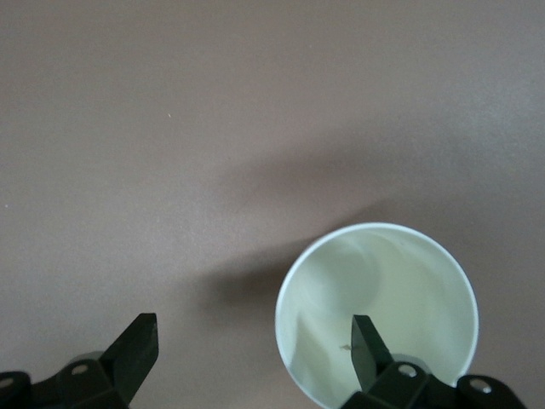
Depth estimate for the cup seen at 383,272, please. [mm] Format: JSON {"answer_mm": 206}
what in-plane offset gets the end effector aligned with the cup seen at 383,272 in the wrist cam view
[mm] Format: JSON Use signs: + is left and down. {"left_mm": -78, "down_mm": -18}
